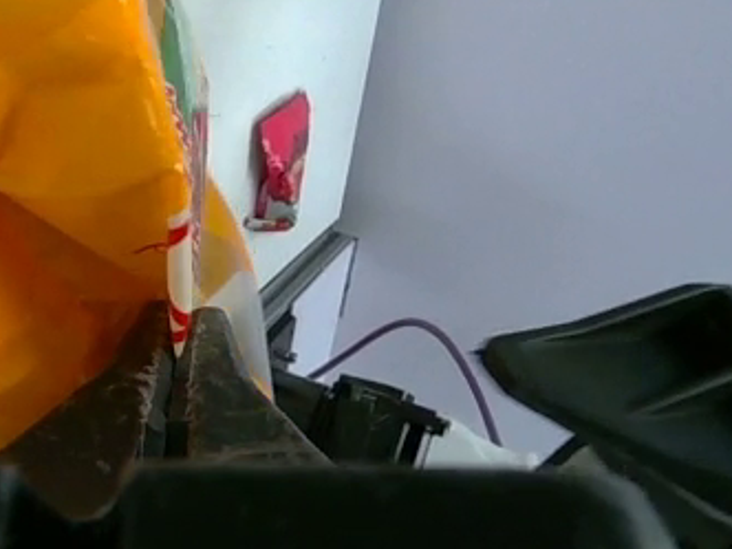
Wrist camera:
Q: what is distance between point x=113, y=104 and point x=647, y=453
1: 13.9 cm
2: 2.6 cm
3: 8.0 cm
4: 4.6 cm
A: 1
Q: Please tell me the depth of point x=91, y=186 as seen from the camera.
1: 6.6 cm
2: 11.1 cm
A: 2
Q: What's the front-to-back distance from point x=71, y=164 to point x=647, y=453, relative to the camera?
1: 5.5 cm
2: 8.6 cm
A: 2
Q: How much more depth does point x=49, y=351 have than point x=113, y=104?
1: 1.2 cm
2: 2.3 cm
A: 2
